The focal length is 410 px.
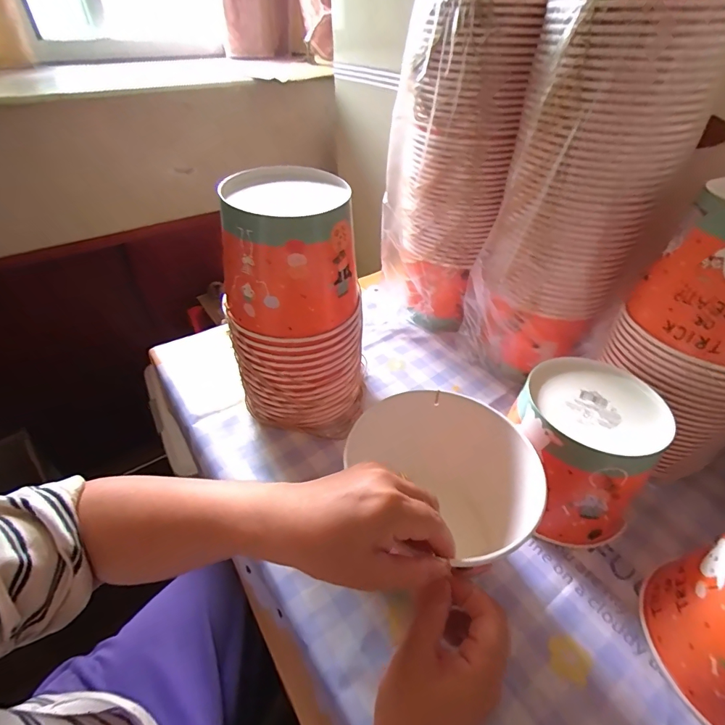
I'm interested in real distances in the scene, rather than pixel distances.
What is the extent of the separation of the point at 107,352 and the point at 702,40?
1230 mm

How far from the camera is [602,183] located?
1.348 ft

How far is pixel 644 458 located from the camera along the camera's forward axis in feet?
1.143

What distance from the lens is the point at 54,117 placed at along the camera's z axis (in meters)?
0.782

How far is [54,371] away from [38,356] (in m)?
0.052

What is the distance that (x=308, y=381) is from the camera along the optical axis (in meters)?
0.487

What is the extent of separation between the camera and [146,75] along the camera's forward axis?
4.000 feet

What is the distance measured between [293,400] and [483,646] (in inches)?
12.77

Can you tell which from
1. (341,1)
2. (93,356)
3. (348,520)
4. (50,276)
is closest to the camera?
(348,520)

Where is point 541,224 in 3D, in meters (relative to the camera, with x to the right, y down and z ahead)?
(0.201, -0.154, 0.453)

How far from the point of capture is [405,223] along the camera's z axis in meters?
0.634

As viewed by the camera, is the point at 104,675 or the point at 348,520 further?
the point at 104,675

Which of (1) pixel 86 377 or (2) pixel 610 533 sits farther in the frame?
(1) pixel 86 377

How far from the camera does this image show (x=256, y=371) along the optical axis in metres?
0.487

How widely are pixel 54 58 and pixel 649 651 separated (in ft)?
5.256

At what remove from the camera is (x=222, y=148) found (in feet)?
3.687

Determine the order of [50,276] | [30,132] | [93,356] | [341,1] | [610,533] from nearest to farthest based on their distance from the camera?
[610,533] < [30,132] < [50,276] < [93,356] < [341,1]

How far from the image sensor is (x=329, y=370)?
19.32 inches

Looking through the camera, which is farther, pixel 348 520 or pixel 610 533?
pixel 610 533

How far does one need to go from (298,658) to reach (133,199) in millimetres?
1120

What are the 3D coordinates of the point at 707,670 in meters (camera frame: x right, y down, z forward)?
(0.264, 0.236, 0.310)

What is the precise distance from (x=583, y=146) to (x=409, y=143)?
0.763ft

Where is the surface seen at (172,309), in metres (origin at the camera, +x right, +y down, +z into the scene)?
(-0.519, -0.145, 1.107)
